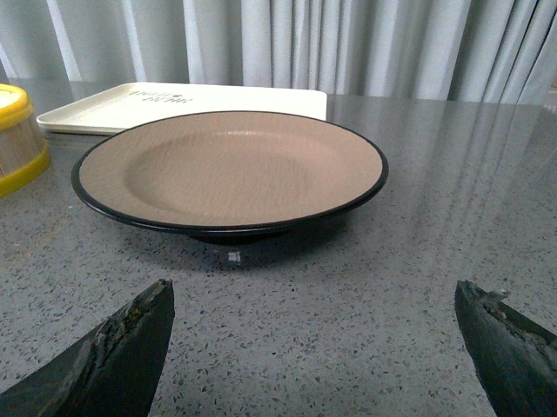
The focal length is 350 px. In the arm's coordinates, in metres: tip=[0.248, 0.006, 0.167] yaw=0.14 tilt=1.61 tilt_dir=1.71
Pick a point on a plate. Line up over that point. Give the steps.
Plate: pixel (219, 174)
Spot straight below the gripper: below the image
Gap right in the image ~ -0.059 m
Gap up in the image ~ 0.201 m
Image right, in the arm's axes = (cos(yaw), sin(yaw)) = (cos(0.14), sin(0.14)) = (0.990, 0.140)
Image up, in the arm's axes = (-sin(yaw), cos(yaw)) = (-0.140, 0.990)
Move = gap right * image right + gap up * image up = -0.059 * (0.990, 0.140) + 0.201 * (-0.140, 0.990) = (-0.087, 0.191) m
Target = tip + move = (0.248, 0.006) + (-0.087, 0.191) = (0.161, 0.197) m
Distance to move = sqrt((-0.087)**2 + 0.191**2) = 0.210 m
Lined up to begin with (within 0.02 m)? 0.210 >= 0.02, so no
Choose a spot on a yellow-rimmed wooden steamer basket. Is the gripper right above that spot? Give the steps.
Yellow-rimmed wooden steamer basket: pixel (23, 152)
Spot straight below the gripper: below the image
Gap right in the image ~ -0.244 m
Gap up in the image ~ 0.228 m
Image right, in the arm's axes = (cos(yaw), sin(yaw)) = (cos(0.14), sin(0.14)) = (0.990, 0.140)
Image up, in the arm's axes = (-sin(yaw), cos(yaw)) = (-0.140, 0.990)
Move = gap right * image right + gap up * image up = -0.244 * (0.990, 0.140) + 0.228 * (-0.140, 0.990) = (-0.273, 0.192) m
Target = tip + move = (0.248, 0.006) + (-0.273, 0.192) = (-0.025, 0.198) m
Distance to move = sqrt((-0.273)**2 + 0.192**2) = 0.334 m
Lined up (within 0.02 m)? 0.334 >= 0.02, so no
